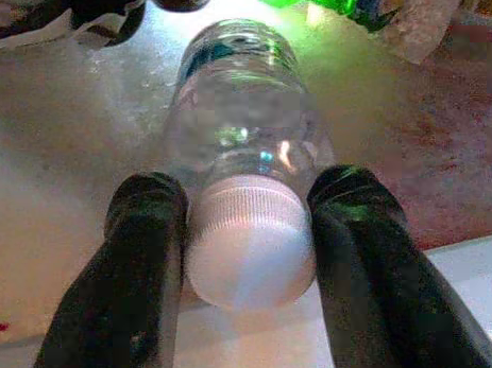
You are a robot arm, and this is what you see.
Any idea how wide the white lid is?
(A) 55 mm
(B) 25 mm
(B) 25 mm
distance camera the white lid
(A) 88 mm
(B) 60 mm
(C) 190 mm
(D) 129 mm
(A) 88 mm
